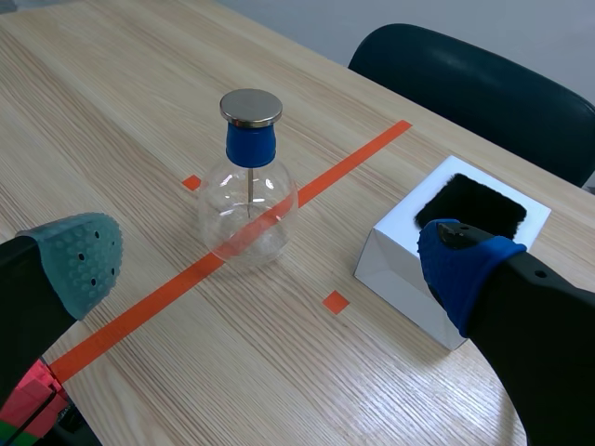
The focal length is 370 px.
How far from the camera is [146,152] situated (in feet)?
1.492

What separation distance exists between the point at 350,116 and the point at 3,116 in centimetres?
47.4

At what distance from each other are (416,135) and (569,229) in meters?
0.238

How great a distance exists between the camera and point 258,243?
0.333 meters

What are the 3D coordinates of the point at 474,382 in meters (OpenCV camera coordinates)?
(0.149, 0.141, 0.314)

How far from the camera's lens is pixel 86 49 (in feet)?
1.971

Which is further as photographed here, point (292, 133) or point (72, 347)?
point (292, 133)

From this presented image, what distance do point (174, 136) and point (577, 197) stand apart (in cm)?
55.8

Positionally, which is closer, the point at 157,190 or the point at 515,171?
the point at 157,190

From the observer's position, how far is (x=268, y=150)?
29.2 cm

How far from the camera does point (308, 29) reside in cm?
133.2

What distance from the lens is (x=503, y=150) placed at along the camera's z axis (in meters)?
0.552

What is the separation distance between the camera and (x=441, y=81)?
633 mm

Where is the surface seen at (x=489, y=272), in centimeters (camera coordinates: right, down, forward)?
(4.3, 1.2, 8.4)

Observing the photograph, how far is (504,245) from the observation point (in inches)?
3.38

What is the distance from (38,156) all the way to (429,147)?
51.4cm

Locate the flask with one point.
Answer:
(248,199)

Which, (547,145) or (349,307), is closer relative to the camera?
(349,307)
